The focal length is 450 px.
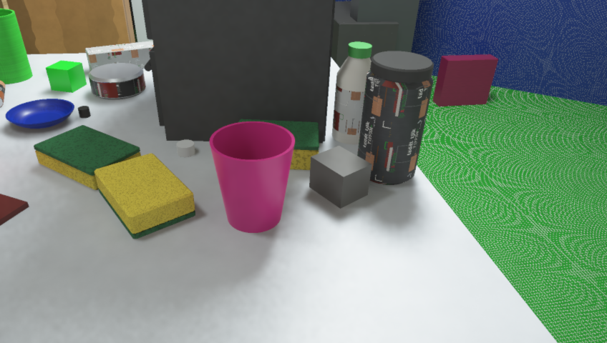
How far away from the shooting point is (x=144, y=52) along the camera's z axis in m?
0.84

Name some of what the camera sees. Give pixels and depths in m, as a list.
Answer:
- jar (394, 114): 0.490 m
- cap (185, 148): 0.575 m
- block (66, 76): 0.729 m
- bottle (351, 93): 0.591 m

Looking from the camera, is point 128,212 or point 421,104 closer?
point 128,212

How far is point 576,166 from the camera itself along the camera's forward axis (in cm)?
206.9

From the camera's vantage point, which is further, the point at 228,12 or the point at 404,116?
the point at 228,12

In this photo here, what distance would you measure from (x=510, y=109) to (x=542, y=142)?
15.67 inches

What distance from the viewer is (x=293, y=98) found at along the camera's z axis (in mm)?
592

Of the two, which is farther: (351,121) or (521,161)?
(521,161)

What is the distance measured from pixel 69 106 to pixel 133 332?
0.44 meters

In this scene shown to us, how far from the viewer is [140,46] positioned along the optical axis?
2.780 feet

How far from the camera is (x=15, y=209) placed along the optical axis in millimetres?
467

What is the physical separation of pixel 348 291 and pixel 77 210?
29.8cm

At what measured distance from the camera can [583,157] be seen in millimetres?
2147

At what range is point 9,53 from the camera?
2.443ft

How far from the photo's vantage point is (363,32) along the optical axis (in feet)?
7.53

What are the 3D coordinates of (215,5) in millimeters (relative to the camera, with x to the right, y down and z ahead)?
(-102, -194, 527)

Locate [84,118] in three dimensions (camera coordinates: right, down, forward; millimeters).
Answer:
(-322, -77, 664)

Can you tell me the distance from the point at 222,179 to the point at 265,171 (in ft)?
0.16
